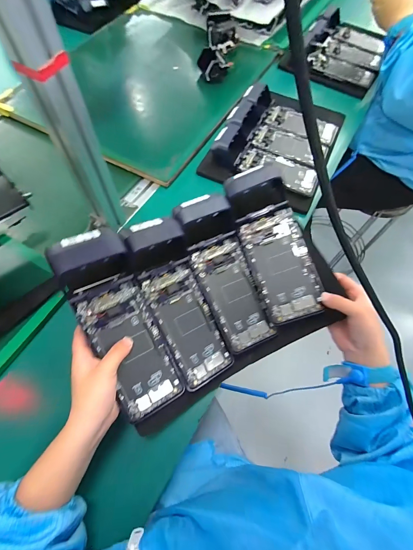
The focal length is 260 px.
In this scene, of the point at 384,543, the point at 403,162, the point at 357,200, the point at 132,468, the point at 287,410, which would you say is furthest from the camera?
the point at 357,200

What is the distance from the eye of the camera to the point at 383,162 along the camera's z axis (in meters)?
0.805

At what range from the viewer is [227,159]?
0.578m

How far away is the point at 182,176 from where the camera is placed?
22.01 inches

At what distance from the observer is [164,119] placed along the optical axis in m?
1.551

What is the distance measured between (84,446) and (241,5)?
3.498ft

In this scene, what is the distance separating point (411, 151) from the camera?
2.437 feet

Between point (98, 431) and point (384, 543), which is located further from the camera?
point (98, 431)

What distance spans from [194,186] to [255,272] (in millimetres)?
280

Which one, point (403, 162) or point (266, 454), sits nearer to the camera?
point (403, 162)

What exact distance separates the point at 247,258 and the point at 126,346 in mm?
210

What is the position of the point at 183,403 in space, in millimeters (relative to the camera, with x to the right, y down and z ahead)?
(-32, 175, 331)

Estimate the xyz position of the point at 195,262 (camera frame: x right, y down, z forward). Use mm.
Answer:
(-17, -15, 373)

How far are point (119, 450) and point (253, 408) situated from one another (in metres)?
0.860

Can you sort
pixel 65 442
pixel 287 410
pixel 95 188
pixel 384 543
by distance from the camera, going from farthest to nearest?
1. pixel 287 410
2. pixel 95 188
3. pixel 65 442
4. pixel 384 543

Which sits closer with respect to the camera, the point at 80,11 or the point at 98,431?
the point at 98,431

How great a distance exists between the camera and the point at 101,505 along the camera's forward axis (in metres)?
0.288

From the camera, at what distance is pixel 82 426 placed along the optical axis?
24.5cm

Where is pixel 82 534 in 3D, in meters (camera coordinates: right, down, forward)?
(-0.139, 0.292, 0.258)

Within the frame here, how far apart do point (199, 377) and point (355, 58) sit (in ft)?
3.159

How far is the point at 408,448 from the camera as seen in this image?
0.911ft

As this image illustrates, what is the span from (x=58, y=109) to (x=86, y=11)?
0.785 meters

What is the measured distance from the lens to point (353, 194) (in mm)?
1087
